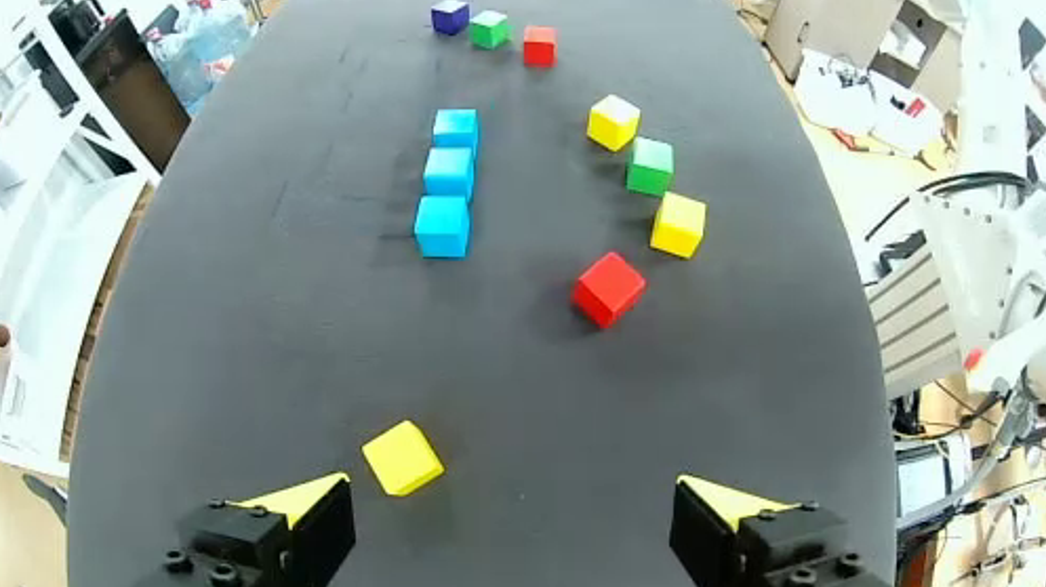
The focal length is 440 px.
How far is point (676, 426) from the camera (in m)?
0.252
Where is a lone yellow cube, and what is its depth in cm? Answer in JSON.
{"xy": [403, 459], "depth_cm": 22.1}
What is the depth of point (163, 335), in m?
0.280
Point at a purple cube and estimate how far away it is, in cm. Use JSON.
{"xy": [447, 15], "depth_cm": 39.4}
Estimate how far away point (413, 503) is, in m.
0.238
